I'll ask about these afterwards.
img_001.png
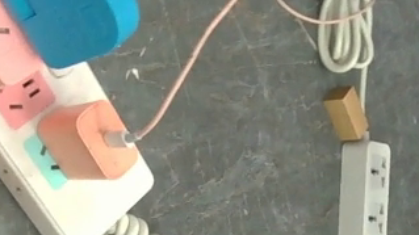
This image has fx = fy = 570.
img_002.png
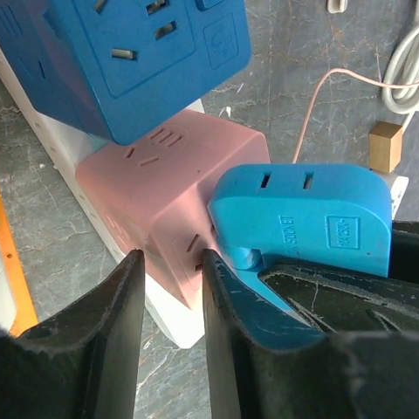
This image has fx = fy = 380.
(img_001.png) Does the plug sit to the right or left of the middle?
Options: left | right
left
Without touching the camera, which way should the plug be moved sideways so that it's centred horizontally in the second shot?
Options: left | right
left
